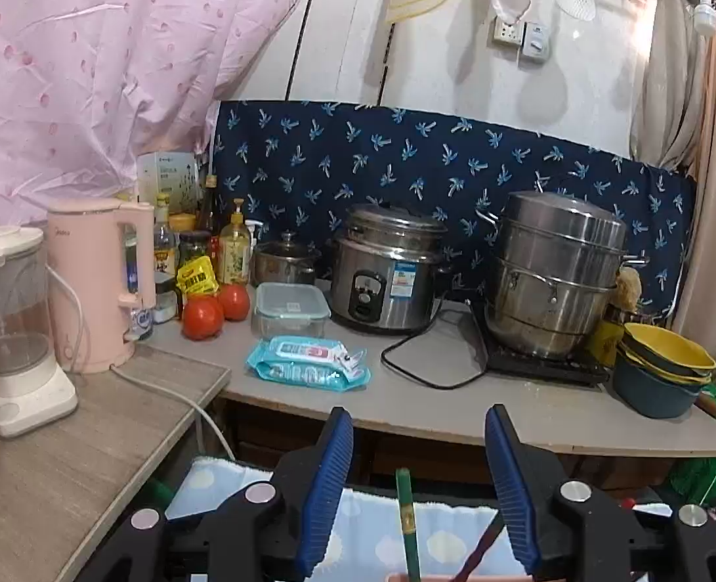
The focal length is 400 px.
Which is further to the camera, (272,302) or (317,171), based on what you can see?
(317,171)

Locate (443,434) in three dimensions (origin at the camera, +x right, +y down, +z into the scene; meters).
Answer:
(0.124, 0.215, 0.569)

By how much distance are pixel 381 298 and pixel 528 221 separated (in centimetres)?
33.8

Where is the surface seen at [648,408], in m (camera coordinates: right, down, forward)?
(0.583, 0.238, 0.638)

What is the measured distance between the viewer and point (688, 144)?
2.787 ft

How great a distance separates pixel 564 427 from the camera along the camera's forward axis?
0.602 metres

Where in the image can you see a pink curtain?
(56,48)

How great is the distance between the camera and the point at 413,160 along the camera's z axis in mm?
1035

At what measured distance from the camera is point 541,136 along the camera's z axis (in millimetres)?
959

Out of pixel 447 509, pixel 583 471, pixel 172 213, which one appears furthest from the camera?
pixel 172 213

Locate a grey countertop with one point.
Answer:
(482, 409)

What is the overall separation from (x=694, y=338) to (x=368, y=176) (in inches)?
42.20

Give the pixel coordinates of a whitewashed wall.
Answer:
(351,48)

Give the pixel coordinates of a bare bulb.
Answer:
(707, 18)

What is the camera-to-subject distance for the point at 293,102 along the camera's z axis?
1044 mm

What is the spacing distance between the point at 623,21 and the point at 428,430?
4.553 feet

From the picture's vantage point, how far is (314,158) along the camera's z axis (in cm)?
108.7

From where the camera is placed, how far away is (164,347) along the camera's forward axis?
0.690m

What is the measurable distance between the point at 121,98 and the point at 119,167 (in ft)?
0.534

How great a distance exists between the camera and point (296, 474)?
0.281 feet

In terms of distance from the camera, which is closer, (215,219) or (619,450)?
(619,450)
